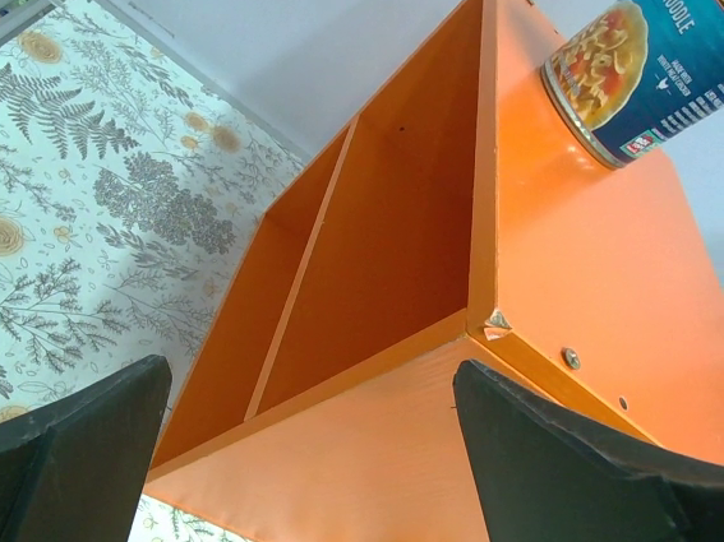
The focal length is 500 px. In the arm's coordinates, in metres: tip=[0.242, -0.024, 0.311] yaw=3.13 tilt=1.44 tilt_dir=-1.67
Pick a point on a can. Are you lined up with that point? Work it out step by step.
Can: pixel (637, 77)
Spot straight below the gripper: (74, 506)
Gap right in the image ≈ 0.152 m
Gap up in the image ≈ 0.175 m
Image right, in the arm's axes = (cos(yaw), sin(yaw)) = (cos(3.13), sin(3.13)) = (-1.000, 0.012)
Image up, in the arm's axes = (-sin(yaw), cos(yaw)) = (-0.012, -1.000)
Move = gap right × image right + gap up × image up = 0.152 × (-1.000, 0.012) + 0.175 × (-0.012, -1.000) = (-0.154, -0.173) m
Goal = tip + move = (0.242, -0.024) + (-0.154, -0.173) = (0.088, -0.197) m
Length of the move = √((-0.154)² + (-0.173)²) = 0.232 m
Lined up (within 0.02 m)? 0.232 ≥ 0.02, so no
